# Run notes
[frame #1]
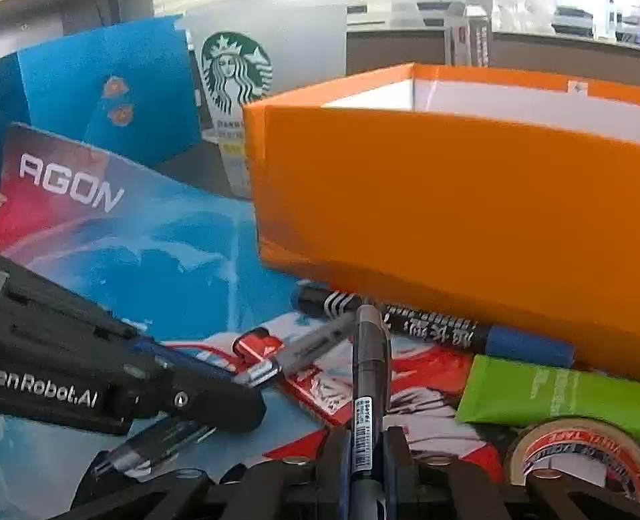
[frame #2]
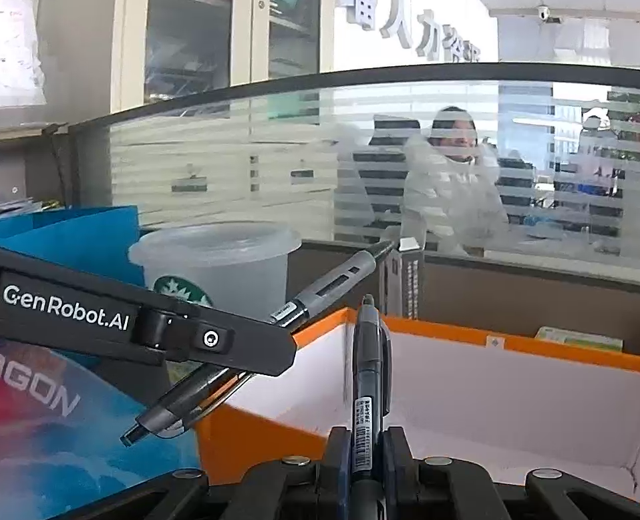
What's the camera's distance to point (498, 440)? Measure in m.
roughly 0.392 meters
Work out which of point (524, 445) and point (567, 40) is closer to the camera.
point (524, 445)
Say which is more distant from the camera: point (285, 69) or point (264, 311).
point (285, 69)
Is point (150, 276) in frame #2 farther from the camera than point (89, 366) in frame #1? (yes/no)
yes
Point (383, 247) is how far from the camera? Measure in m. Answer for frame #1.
roughly 0.242 meters
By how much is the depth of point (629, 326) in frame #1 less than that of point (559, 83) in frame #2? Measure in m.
0.275 meters
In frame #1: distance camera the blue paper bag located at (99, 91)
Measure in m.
roughly 0.515 meters
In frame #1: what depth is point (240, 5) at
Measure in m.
roughly 0.347 meters
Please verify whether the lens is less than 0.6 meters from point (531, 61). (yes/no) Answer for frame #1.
yes
